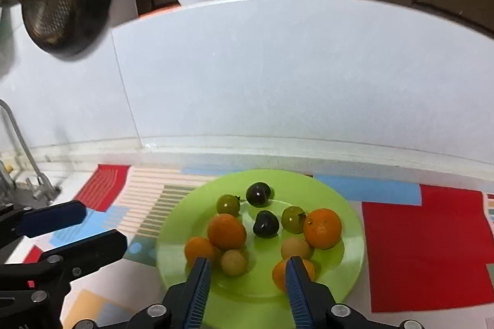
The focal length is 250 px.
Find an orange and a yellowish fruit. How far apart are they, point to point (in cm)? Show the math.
Orange: at (321, 227), depth ≈ 22.9 cm
Yellowish fruit: at (295, 246), depth ≈ 22.8 cm
Difference in the image plane ≈ 3.1 cm
Depth difference = 22.9 − 22.8 = 0.1 cm
Total distance = √(difference in the image plane² + depth difference²) = √(3.1² + 0.1²) = 3.1 cm
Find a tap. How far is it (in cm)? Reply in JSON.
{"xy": [46, 187], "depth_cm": 37.7}
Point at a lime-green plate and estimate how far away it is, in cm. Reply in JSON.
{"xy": [245, 304], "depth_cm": 20.5}
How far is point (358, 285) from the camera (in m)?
0.21
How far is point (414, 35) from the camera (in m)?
0.19
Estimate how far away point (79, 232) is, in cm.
30.0
